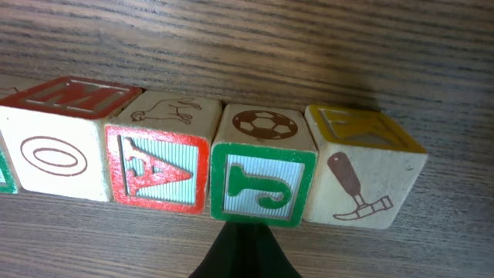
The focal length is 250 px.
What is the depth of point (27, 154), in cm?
7.4
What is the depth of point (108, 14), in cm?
8.2
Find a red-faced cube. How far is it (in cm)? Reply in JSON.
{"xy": [160, 133], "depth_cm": 6.8}
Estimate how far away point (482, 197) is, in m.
0.111
